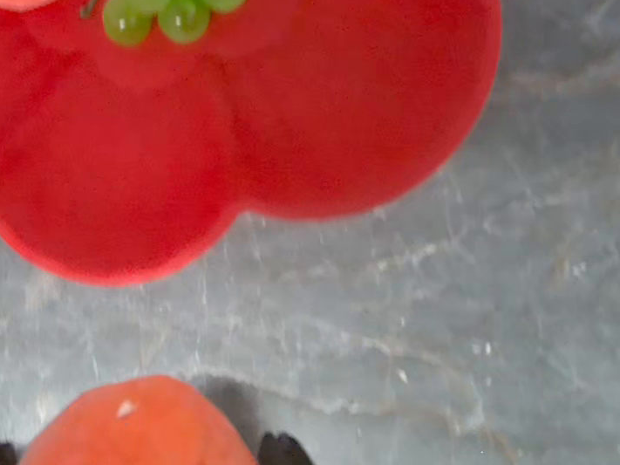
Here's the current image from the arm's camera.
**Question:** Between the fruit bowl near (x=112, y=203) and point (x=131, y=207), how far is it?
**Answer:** That's roughly 7 millimetres.

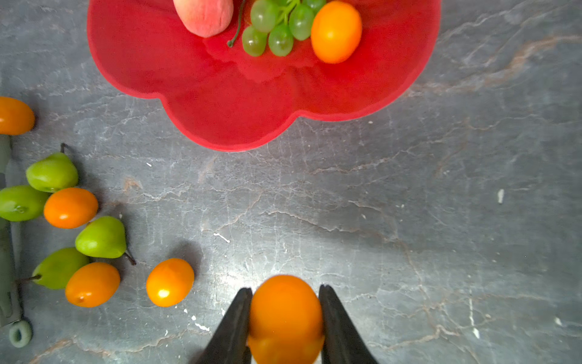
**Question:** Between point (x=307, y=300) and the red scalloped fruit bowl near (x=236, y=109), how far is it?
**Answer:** That's roughly 116 millimetres.

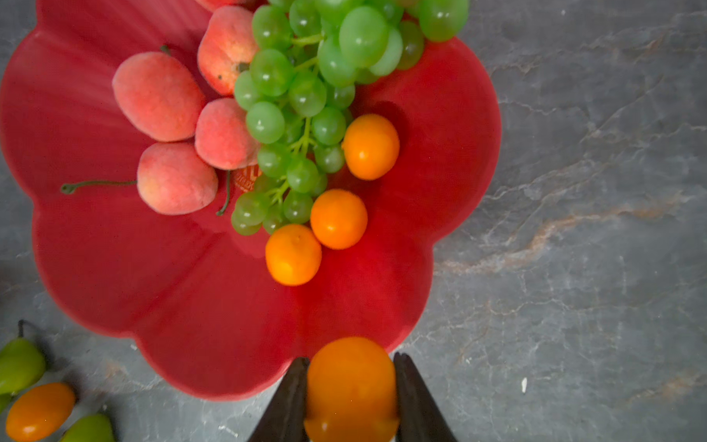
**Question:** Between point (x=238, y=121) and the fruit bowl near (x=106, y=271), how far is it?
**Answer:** That's roughly 116 millimetres.

